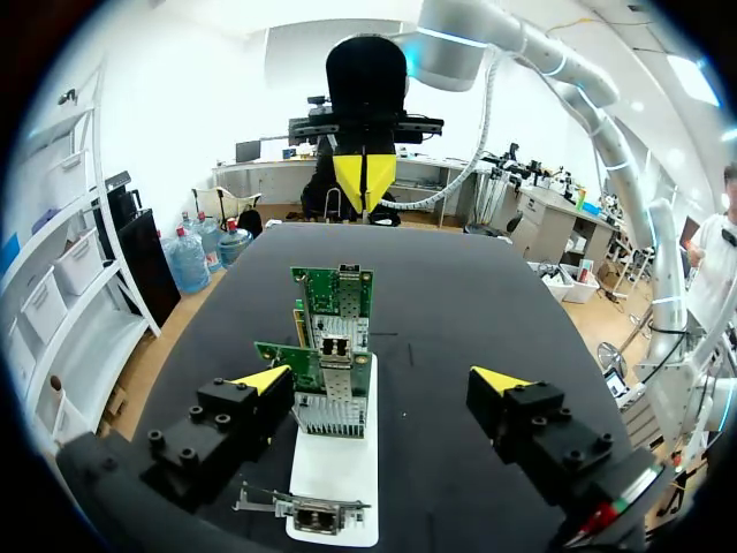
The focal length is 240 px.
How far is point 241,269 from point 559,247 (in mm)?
2171

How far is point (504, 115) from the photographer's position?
6.908 ft

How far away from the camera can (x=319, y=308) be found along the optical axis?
203 mm

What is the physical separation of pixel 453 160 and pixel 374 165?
8.623ft

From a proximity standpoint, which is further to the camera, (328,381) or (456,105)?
(456,105)

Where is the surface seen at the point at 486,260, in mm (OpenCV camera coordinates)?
(250, -48, 528)

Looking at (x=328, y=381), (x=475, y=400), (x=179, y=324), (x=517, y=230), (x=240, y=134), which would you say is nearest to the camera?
(x=475, y=400)

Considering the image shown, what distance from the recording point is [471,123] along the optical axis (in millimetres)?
2247

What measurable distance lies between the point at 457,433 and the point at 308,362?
0.195 m

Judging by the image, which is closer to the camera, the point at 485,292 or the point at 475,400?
the point at 475,400

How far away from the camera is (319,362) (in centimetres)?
12.0

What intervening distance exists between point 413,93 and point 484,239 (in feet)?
8.110

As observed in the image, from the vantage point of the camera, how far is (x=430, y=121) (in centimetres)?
18.5

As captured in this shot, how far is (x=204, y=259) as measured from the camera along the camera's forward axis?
57.02 inches

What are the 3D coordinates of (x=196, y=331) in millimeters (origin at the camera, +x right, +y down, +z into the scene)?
(-283, 76, 289)

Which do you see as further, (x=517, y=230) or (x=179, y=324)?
(x=517, y=230)

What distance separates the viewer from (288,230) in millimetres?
585

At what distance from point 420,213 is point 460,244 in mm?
2521

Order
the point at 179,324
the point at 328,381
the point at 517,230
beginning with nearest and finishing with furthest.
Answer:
the point at 328,381 < the point at 179,324 < the point at 517,230

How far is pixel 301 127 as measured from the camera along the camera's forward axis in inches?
7.27

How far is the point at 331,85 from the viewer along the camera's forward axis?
0.160m

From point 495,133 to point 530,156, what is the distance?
535 mm

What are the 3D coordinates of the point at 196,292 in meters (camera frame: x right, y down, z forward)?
(-1.365, 0.078, 1.425)
